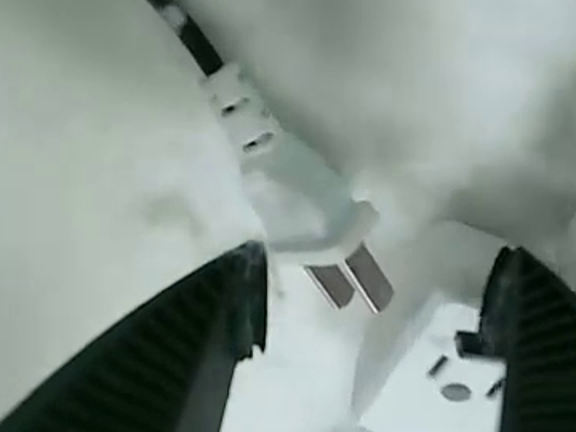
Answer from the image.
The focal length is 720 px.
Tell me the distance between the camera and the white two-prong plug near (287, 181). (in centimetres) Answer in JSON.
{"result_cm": 13.4}
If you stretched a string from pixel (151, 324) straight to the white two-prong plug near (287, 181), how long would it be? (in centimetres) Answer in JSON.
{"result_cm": 3.9}
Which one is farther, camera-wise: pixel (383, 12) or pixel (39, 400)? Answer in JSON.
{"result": "pixel (383, 12)"}
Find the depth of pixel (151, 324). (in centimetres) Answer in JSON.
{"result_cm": 10.9}
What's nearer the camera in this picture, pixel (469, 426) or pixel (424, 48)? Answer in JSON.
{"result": "pixel (424, 48)"}
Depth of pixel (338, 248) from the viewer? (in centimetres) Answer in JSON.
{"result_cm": 13.4}
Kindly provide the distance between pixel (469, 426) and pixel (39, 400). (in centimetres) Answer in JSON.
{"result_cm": 9.0}
